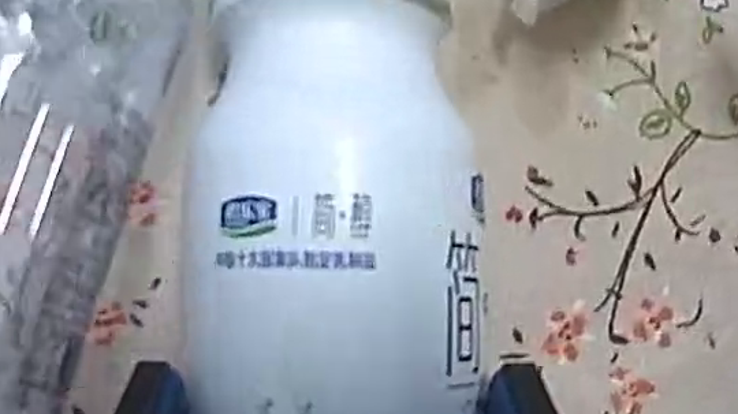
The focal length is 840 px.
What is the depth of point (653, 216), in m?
0.166
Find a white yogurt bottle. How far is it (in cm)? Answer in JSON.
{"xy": [330, 275], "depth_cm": 11.0}
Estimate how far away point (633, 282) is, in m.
0.163
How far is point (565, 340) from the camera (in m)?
0.161
